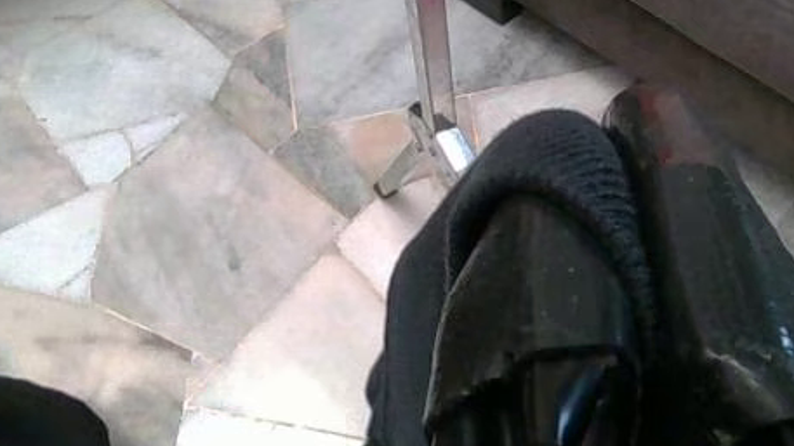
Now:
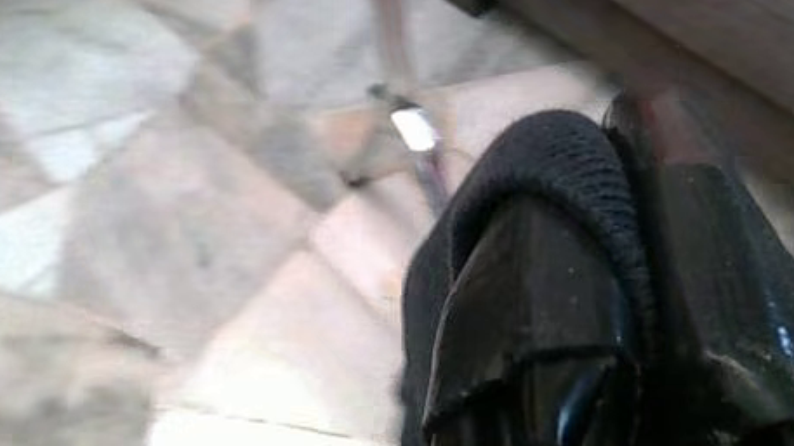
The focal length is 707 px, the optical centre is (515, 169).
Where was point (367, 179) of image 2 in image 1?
[395, 185]
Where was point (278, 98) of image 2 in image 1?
[306, 103]
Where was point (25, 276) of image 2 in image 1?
[60, 278]
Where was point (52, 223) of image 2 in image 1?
[87, 225]
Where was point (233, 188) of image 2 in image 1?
[263, 192]
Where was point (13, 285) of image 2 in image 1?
[48, 286]
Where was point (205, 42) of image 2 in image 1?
[236, 48]
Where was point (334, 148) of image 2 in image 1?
[362, 153]
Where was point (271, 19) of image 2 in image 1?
[299, 26]
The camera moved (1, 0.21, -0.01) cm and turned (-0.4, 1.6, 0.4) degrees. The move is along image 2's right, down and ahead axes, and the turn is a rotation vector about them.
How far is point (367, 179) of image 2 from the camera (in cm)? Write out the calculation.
Match in image 1: (395, 185)
Lens distortion: small
Corrected for the turn = (395, 185) rotated by (0.4, -1.6, -0.4) degrees = (375, 181)
Shift in x = 375 − 367 = 8 px, too small to triangulate
Depth ≈ 92.1 cm
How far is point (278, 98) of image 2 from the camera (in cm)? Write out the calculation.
Match in image 1: (306, 103)
Lens distortion: small
Corrected for the turn = (306, 103) rotated by (0.4, -1.6, -0.4) degrees = (284, 99)
Shift in x = 284 − 278 = 6 px, too small to triangulate
Depth ≈ 100.5 cm
